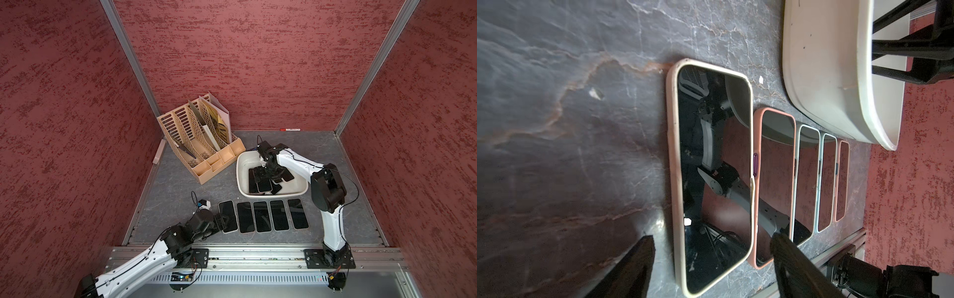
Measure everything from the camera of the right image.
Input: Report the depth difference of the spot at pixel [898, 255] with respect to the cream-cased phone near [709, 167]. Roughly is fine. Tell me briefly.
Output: The gap is 16in.
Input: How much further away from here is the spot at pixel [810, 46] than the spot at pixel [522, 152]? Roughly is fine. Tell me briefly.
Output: The spot at pixel [810, 46] sits 3in further back.
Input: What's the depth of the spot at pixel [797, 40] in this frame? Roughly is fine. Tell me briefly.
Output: I'd say 6in.
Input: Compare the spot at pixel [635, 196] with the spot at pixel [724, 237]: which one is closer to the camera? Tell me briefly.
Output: The spot at pixel [635, 196], I think.
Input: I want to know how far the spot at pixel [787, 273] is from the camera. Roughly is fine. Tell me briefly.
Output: I'd say 3in.
